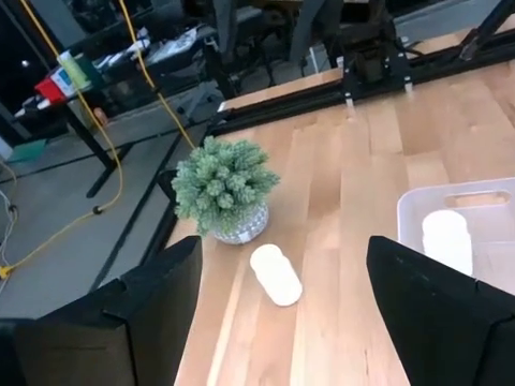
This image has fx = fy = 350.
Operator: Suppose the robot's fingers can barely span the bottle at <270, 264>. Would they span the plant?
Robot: no
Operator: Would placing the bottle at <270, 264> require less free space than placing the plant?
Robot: yes
